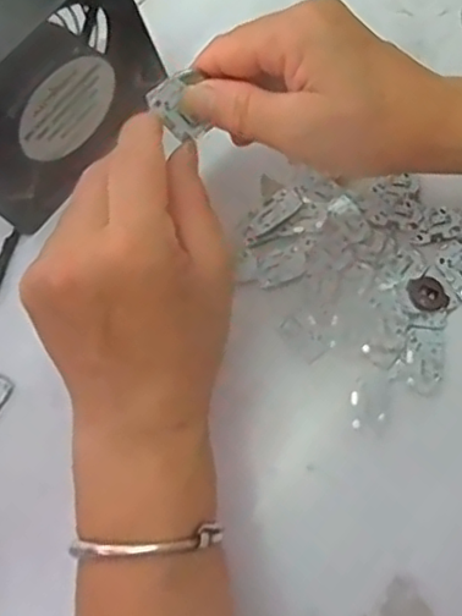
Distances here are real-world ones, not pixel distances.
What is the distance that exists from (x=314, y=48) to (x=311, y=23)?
1.0 centimetres

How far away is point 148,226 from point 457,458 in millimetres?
191

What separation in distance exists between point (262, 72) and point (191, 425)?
144 mm

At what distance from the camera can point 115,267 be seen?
0.866ft

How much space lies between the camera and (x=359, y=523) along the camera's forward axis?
1.162ft

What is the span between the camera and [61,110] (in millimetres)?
359

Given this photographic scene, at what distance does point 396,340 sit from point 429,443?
0.165 feet

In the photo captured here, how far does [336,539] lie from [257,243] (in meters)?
0.145

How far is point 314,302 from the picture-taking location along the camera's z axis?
0.373 m

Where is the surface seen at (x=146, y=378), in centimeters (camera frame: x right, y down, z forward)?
(-3.1, 2.4, 28.7)

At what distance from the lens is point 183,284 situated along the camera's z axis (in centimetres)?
27.9

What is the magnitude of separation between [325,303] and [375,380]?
4.5 cm

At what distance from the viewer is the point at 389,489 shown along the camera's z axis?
355 millimetres

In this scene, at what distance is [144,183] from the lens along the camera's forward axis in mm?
277

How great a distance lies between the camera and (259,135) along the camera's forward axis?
0.290m

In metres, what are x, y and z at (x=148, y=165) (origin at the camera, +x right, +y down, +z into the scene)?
(-0.032, -0.056, 0.283)

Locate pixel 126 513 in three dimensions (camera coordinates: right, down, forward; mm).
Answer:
(-36, 71, 291)

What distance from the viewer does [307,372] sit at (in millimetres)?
371
